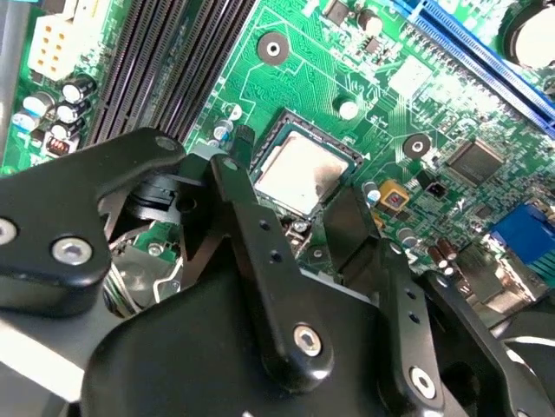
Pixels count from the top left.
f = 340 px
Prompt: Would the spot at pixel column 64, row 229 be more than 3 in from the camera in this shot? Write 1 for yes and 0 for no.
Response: 0

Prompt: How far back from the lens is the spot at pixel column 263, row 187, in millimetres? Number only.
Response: 157

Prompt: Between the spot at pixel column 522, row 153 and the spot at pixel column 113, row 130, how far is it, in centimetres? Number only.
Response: 18.0

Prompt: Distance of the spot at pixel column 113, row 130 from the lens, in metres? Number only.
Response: 0.141

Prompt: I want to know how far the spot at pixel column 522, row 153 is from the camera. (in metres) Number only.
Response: 0.154

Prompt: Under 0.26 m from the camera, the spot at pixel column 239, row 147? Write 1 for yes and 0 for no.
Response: 1

